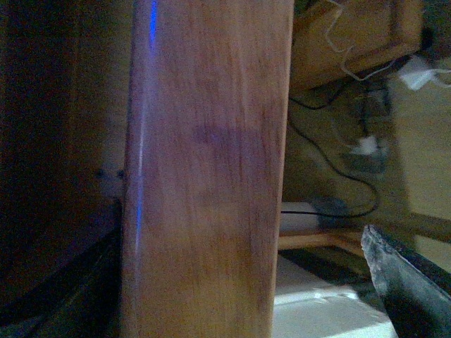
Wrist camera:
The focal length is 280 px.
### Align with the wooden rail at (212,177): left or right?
left

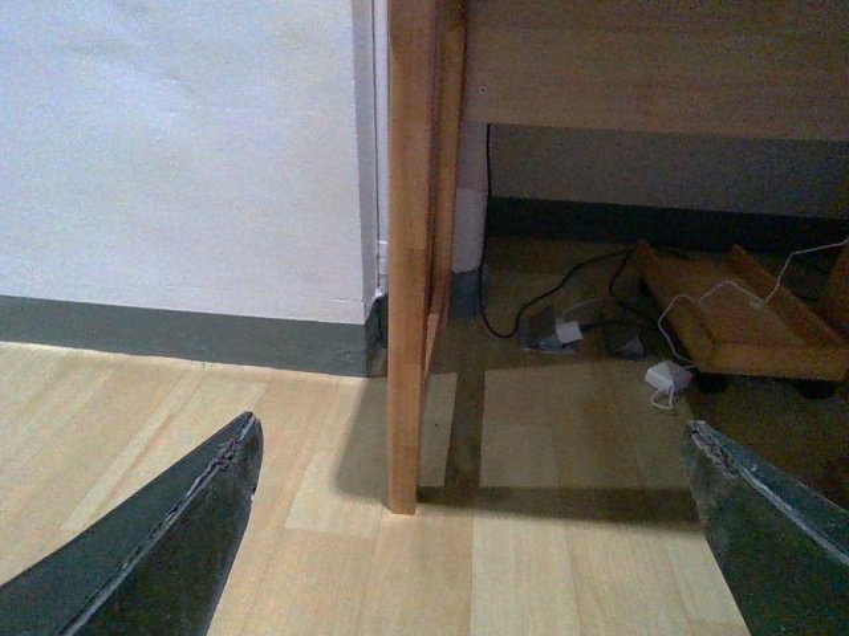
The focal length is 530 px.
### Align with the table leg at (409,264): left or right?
left

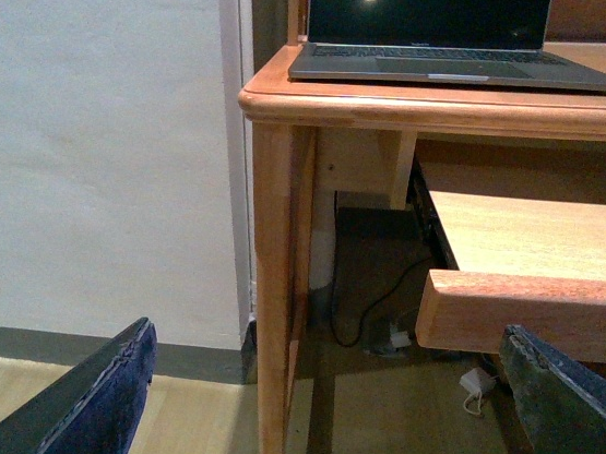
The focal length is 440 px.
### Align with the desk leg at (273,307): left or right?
left

